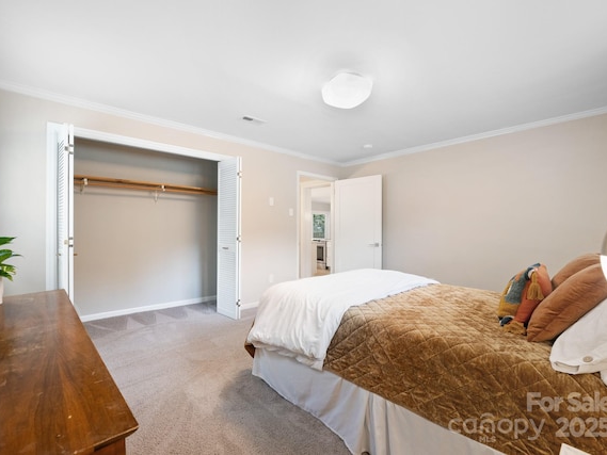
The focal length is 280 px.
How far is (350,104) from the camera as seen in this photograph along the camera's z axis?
2488 mm

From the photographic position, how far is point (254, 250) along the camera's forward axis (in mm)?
4253

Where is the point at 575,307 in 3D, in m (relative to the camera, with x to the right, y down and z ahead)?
(1.14, 0.33, 1.22)

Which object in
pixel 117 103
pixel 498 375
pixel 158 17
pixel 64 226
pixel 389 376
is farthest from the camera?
pixel 117 103

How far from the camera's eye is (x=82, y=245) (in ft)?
11.3

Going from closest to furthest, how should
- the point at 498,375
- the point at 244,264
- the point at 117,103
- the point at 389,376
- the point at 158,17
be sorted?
the point at 498,375
the point at 389,376
the point at 158,17
the point at 117,103
the point at 244,264

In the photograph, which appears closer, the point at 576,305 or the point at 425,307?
the point at 576,305

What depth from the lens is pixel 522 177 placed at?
3.57 meters

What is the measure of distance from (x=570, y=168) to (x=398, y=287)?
8.89 ft

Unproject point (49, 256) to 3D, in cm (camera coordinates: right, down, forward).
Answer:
(-240, 27, 262)

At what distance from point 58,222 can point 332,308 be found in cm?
270

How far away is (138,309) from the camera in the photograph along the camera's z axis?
386 cm

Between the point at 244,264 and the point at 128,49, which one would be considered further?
the point at 244,264

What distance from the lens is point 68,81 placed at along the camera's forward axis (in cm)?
242

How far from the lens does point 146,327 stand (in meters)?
3.31

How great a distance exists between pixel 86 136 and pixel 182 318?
7.76 ft

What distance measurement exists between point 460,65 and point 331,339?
227 centimetres

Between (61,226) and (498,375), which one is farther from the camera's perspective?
(61,226)

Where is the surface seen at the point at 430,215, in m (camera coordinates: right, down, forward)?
(1.89, -0.18, 4.31)

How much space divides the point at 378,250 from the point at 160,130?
3578 mm

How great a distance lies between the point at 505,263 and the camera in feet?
12.0

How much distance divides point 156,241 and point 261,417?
307 centimetres

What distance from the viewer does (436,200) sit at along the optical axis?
425 cm
